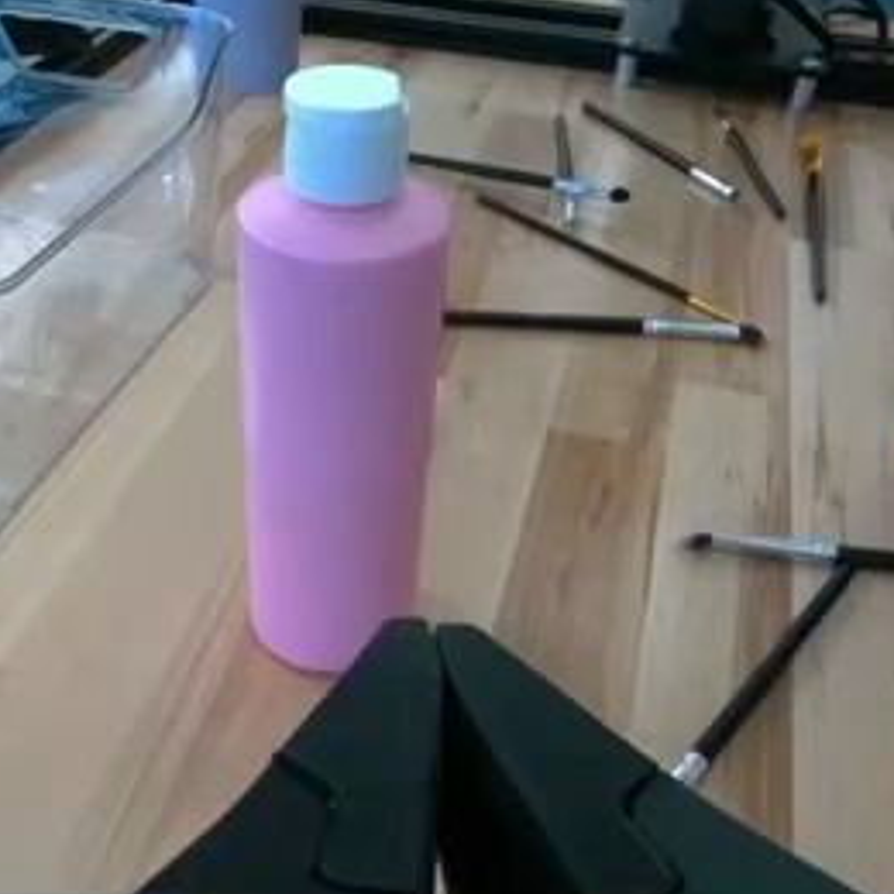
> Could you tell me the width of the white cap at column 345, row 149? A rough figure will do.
26 mm
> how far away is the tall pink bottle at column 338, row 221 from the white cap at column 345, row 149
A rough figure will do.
16 mm
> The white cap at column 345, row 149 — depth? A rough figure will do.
234 mm
